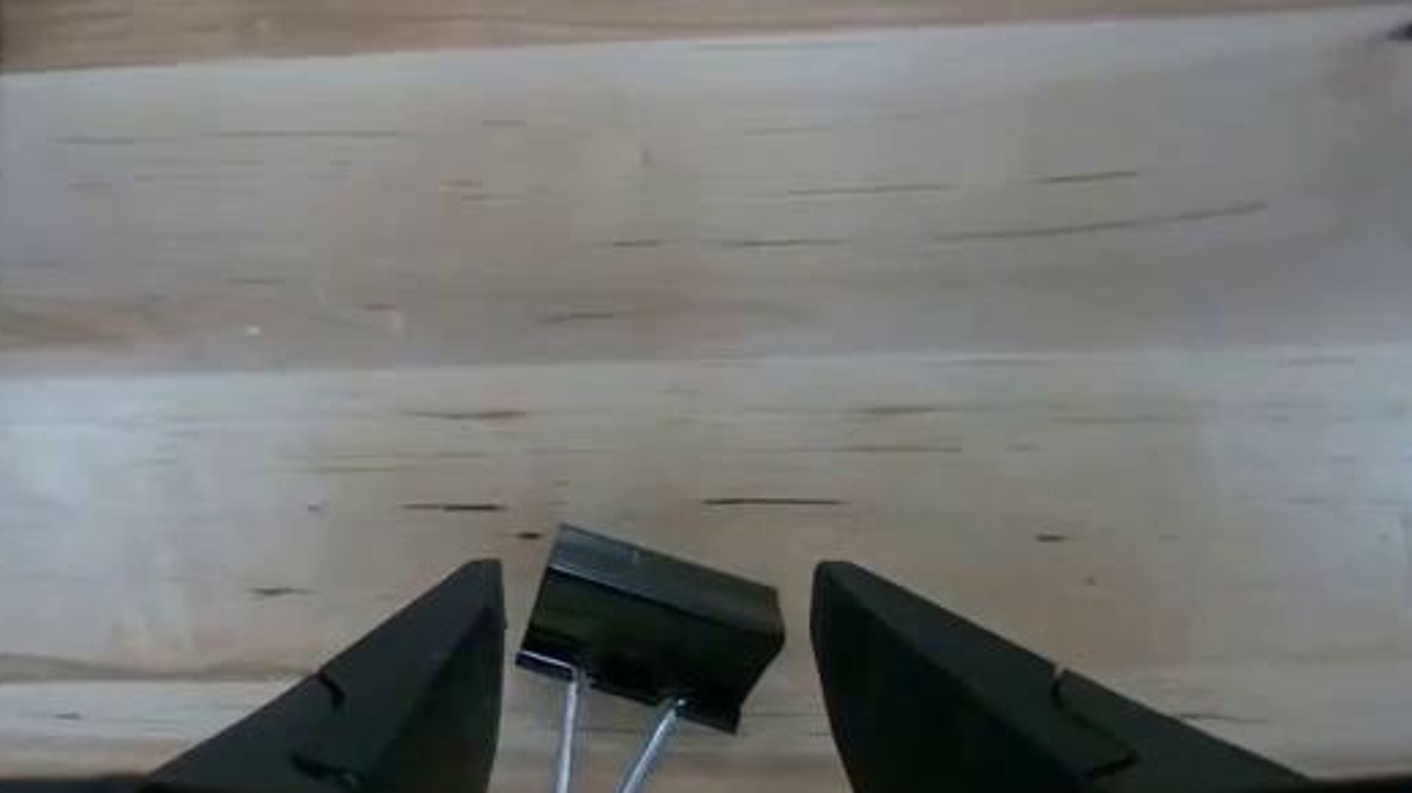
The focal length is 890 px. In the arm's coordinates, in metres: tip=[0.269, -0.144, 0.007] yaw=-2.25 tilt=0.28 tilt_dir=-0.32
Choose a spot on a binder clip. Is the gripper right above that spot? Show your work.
Binder clip: at (652, 630)
Spot straight below the gripper: (670, 568)
Gap right in the picture ≈ -0.002 m
Gap up in the picture ≈ -0.009 m
Picture right, in the arm's axes = (cos(yaw), sin(yaw)) = (cos(-2.25), sin(-2.25)) = (-0.628, -0.778)
Picture up, in the arm's axes = (-sin(yaw), cos(yaw)) = (0.778, -0.628)
Move = gap right × picture right + gap up × picture up = -0.002 × (-0.628, -0.778) + (-0.009) × (0.778, -0.628) = (-0.006, 0.007) m
Target = tip + move = (0.269, -0.144) + (-0.006, 0.007) = (0.263, -0.137) m
Distance to move = √((-0.006)² + 0.007²) = 0.009 m
Lined up (within 0.02 m)? 0.009 < 0.02, so yes
